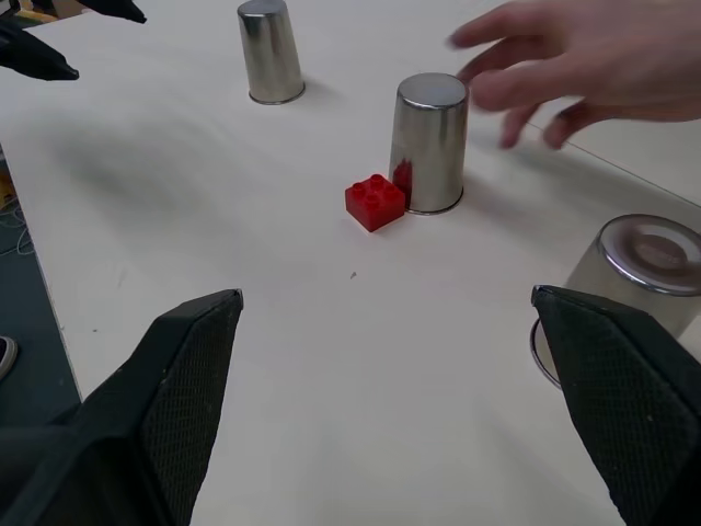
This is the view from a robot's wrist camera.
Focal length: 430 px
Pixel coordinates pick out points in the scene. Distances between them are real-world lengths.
- the spot at pixel x=575, y=88 distance from the spot at pixel x=171, y=253: 25.9 cm
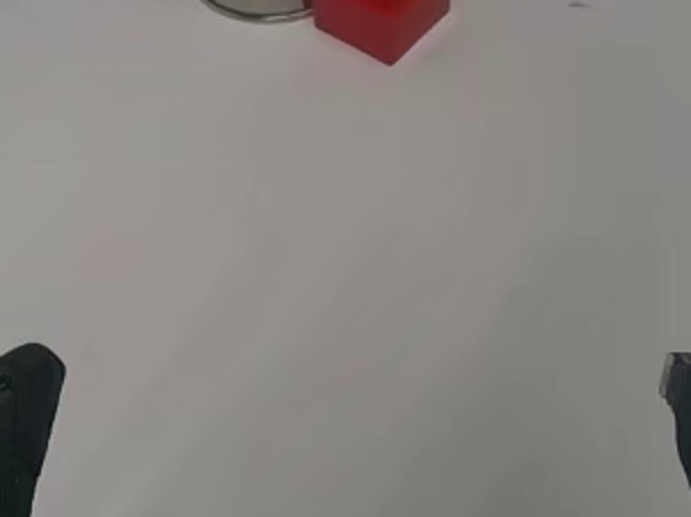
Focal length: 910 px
- the spot at pixel x=353, y=424 distance from the spot at pixel x=344, y=184: 7.3 cm
